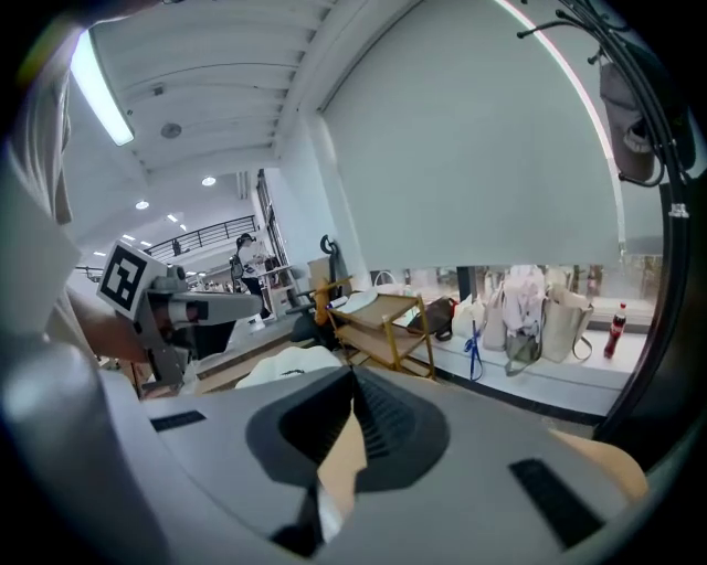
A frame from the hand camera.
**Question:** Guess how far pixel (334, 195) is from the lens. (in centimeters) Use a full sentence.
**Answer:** Seen from the camera, pixel (334, 195) lies at a depth of 144.9 cm.

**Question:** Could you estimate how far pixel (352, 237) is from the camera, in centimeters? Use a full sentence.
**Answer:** Pixel (352, 237) is at a depth of 157.0 cm.

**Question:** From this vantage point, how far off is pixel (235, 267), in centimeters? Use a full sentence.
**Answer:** The camera is separated from pixel (235, 267) by 223.3 cm.

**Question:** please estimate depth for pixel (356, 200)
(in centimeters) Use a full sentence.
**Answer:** Pixel (356, 200) is at a depth of 142.3 cm.

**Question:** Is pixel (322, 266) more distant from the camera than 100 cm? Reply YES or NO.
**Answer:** YES

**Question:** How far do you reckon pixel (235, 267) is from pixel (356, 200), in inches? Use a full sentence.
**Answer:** The real-world distance between pixel (235, 267) and pixel (356, 200) is approximately 82.3 in.

